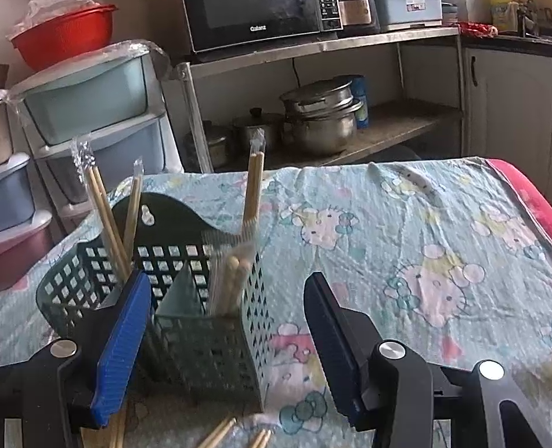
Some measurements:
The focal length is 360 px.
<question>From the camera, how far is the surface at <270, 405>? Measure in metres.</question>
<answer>0.261 metres</answer>
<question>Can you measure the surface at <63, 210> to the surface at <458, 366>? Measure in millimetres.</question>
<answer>871 millimetres</answer>
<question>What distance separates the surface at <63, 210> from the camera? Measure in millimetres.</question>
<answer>776 millimetres</answer>
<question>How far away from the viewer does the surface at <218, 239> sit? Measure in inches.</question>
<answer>10.5 inches</answer>
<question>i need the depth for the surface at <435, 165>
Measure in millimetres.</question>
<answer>589 millimetres</answer>
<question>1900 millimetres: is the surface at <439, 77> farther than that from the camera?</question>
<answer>nope</answer>
